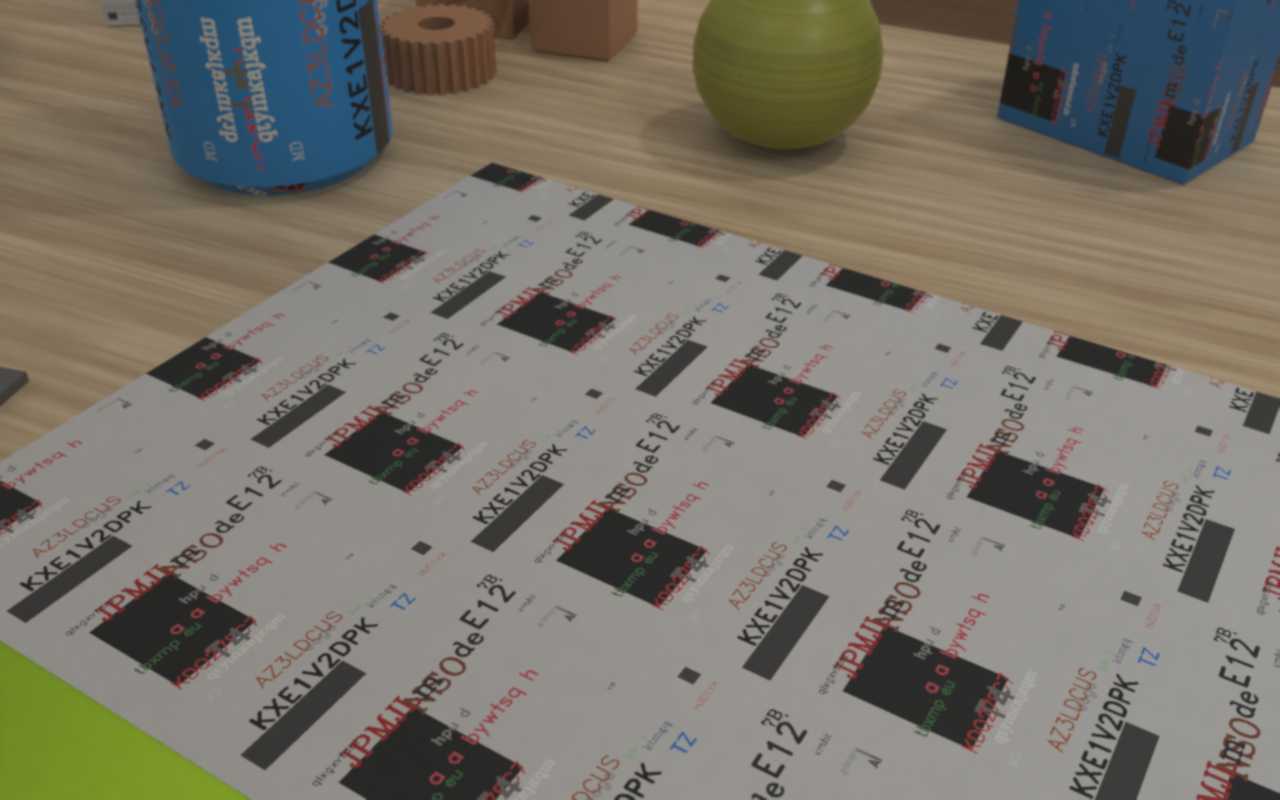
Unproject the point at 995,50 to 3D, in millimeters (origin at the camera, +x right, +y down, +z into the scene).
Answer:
(135, -133, 478)

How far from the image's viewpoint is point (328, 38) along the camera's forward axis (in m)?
0.356

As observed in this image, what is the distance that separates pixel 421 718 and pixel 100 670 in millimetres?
61

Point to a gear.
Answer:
[438, 49]

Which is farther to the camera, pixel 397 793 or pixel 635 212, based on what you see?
pixel 635 212

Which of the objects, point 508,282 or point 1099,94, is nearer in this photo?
point 508,282

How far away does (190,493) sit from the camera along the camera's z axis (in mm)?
269

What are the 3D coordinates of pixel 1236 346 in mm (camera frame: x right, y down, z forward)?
(150, -13, 317)

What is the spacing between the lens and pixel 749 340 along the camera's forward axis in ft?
1.041

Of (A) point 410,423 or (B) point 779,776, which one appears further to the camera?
(A) point 410,423

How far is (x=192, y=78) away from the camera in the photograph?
35.5cm

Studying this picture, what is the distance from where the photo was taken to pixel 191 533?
25.9 cm

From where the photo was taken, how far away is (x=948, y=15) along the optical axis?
2739mm

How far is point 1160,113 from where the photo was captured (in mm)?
384

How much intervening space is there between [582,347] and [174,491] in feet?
0.334

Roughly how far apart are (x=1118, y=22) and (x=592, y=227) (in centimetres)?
17.2

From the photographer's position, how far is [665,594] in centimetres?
24.5

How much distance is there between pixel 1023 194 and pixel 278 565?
0.249m
